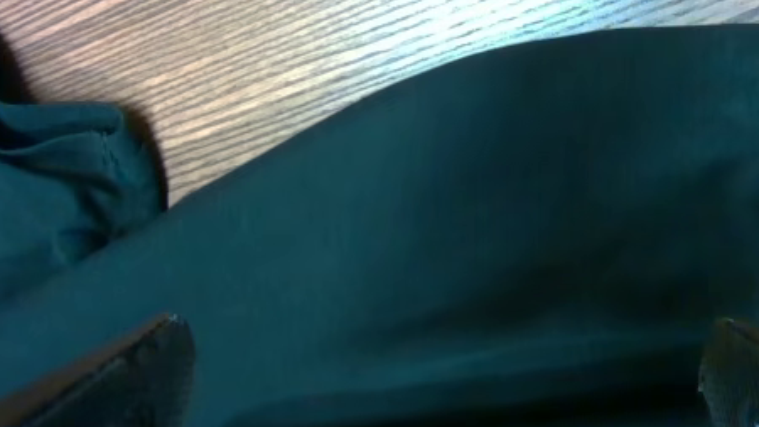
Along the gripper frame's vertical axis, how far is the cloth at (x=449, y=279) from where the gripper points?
78 mm down
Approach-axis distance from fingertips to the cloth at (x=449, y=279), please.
approximately 115 mm
